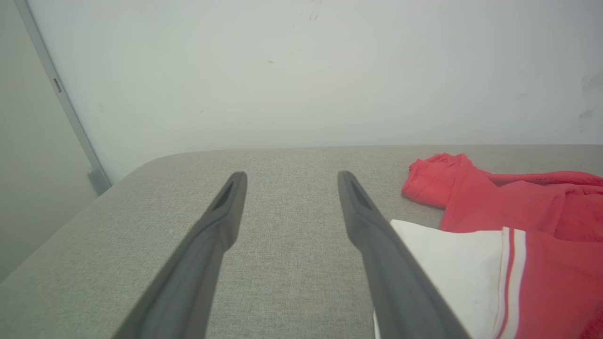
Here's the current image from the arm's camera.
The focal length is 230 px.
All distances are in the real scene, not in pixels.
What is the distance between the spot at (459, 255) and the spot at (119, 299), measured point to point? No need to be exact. 13 inches
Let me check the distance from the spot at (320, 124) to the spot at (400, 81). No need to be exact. 9 inches
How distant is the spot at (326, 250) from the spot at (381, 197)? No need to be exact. 5 inches
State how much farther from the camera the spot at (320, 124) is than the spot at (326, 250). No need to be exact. 16 inches
